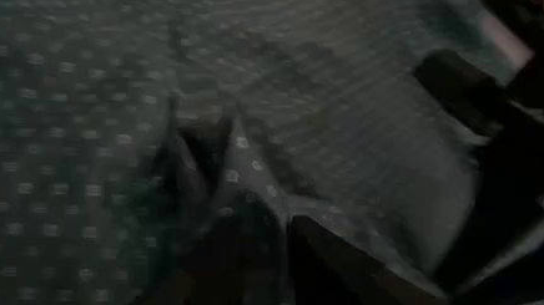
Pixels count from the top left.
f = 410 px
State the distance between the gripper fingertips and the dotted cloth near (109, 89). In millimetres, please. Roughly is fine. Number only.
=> 100
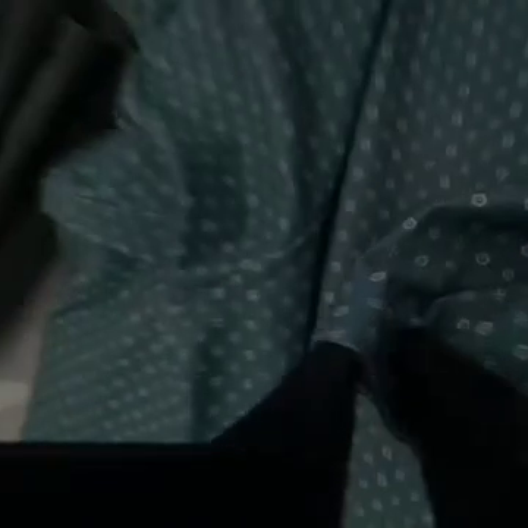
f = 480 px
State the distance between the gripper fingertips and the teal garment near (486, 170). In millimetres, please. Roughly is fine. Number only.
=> 78
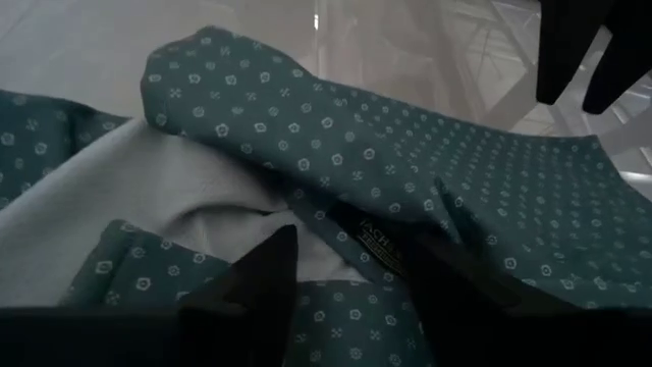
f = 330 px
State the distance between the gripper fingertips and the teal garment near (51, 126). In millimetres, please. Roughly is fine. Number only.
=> 110
